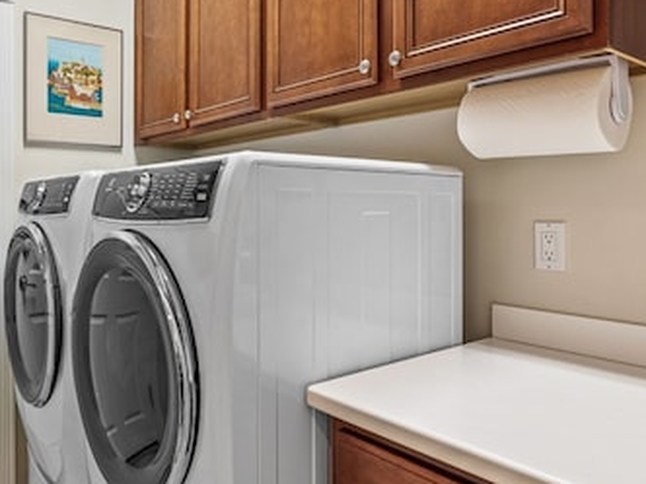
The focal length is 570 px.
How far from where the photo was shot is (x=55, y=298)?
147cm

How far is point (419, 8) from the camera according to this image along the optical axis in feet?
4.28

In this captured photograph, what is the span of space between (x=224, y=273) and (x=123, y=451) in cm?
58

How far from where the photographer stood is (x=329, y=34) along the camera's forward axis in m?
1.51

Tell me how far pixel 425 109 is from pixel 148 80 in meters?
1.20

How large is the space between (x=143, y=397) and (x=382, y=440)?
1.61 ft

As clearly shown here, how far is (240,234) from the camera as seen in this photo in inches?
37.8

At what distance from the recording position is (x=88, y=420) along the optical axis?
134cm

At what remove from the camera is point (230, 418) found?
3.18ft

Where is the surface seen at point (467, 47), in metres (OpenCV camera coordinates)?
(0.29, -0.41, 1.22)

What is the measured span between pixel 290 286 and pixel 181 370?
247 millimetres

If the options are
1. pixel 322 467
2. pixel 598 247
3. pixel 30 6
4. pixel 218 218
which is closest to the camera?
pixel 218 218

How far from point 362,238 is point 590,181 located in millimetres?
595

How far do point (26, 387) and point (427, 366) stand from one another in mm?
1230

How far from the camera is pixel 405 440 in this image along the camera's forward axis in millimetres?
968

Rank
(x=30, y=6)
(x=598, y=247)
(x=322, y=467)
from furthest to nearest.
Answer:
(x=30, y=6) > (x=598, y=247) > (x=322, y=467)

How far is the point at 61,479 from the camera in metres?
1.56

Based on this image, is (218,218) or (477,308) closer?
(218,218)

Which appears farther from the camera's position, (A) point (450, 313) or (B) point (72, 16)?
(B) point (72, 16)

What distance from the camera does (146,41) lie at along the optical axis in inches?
89.6

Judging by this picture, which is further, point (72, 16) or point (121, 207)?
point (72, 16)

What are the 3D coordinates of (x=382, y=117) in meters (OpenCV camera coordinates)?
(0.18, -0.40, 1.85)

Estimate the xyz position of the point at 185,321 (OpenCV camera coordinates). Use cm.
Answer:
(-25, 14, 101)
